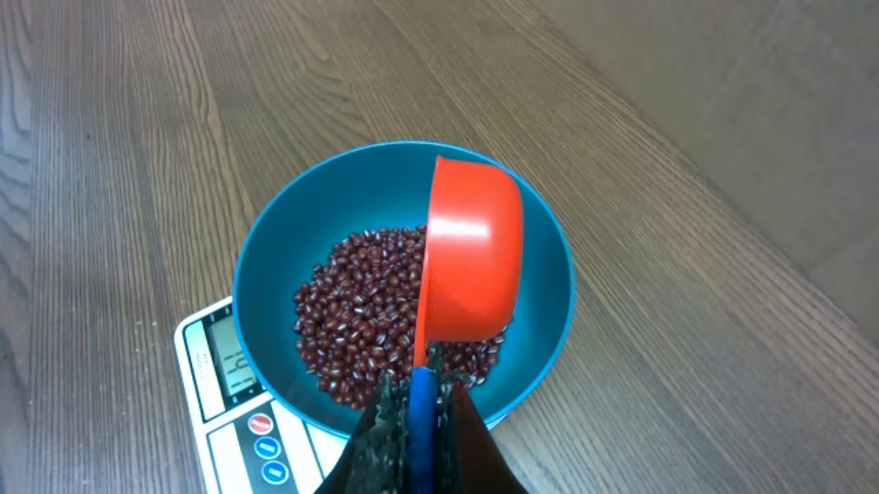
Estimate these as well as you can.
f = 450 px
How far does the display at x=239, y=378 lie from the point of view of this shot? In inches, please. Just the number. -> 10.8
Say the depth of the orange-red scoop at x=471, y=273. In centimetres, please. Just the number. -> 12.9
